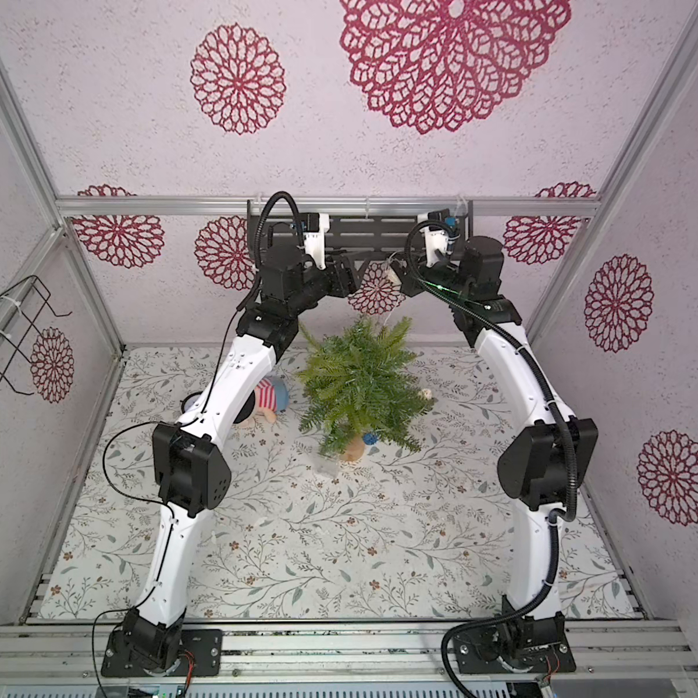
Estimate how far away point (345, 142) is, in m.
0.861
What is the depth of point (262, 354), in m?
0.643
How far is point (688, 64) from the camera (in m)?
0.741
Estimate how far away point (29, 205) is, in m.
0.893
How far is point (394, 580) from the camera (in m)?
0.837
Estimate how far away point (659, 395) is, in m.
0.830
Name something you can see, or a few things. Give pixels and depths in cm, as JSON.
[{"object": "plush doll striped shirt", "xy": [271, 394], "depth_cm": 104.7}, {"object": "small green christmas tree", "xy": [359, 383], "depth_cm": 76.4}, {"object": "clear battery box", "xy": [320, 465], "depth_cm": 96.2}]
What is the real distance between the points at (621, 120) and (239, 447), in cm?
103.0
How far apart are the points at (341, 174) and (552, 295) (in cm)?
64.5
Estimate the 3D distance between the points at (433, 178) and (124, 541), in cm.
99.7
